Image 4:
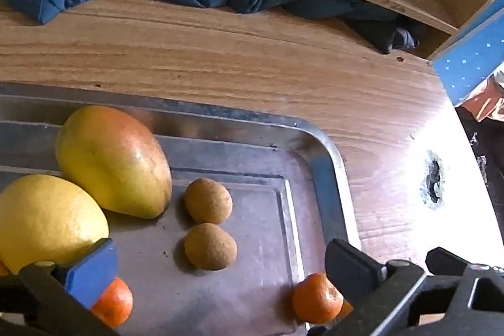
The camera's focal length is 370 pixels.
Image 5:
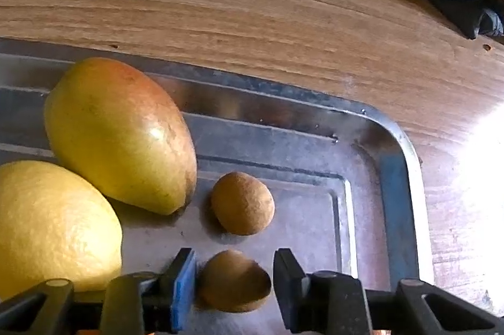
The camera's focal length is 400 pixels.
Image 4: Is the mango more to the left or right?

left

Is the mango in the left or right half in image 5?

left

